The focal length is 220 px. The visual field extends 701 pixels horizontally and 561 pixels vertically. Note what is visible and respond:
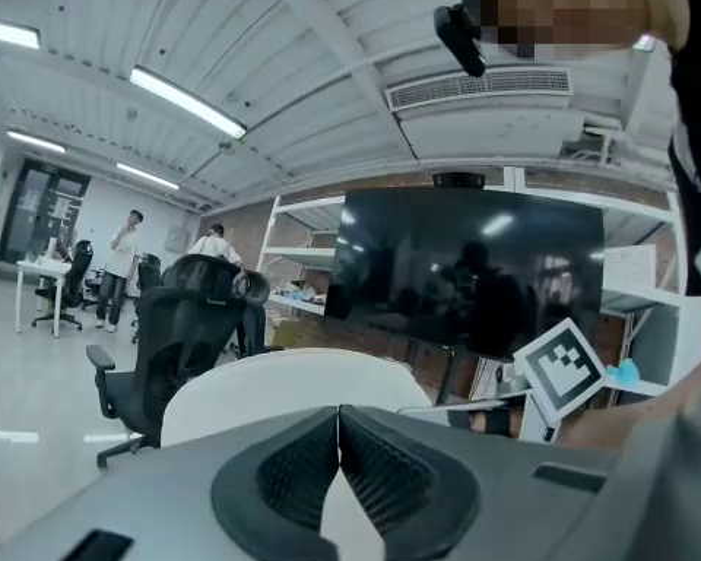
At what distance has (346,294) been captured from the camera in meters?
1.064

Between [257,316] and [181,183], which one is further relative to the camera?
[181,183]

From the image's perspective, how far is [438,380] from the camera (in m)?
1.609

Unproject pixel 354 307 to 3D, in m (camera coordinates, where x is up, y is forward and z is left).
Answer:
(-0.128, 1.037, -0.018)

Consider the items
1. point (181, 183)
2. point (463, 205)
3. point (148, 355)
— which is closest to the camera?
point (148, 355)

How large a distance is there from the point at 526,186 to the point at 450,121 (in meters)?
0.805

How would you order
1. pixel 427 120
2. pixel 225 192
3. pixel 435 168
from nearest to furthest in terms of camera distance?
pixel 427 120 → pixel 435 168 → pixel 225 192

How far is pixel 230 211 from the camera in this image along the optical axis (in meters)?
4.199

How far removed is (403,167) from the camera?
2091 mm

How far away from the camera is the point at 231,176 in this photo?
3509 mm

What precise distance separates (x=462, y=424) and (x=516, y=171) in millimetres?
1398

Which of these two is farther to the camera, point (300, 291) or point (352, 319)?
point (300, 291)

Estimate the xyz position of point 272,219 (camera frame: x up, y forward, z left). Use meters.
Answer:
(0.614, 2.091, 0.768)

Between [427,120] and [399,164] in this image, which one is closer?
[427,120]

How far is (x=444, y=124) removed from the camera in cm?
149.4

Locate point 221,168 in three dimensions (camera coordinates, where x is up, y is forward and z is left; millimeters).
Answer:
(1965, 3250, 2167)

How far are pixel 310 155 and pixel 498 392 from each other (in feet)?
10.486

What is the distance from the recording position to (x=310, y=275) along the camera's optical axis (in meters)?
2.484

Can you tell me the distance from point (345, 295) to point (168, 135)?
140.08 inches

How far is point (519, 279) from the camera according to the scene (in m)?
0.756

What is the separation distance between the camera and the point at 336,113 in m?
1.951

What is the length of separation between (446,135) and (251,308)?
76.22 inches

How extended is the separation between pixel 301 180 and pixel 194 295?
2.629 meters
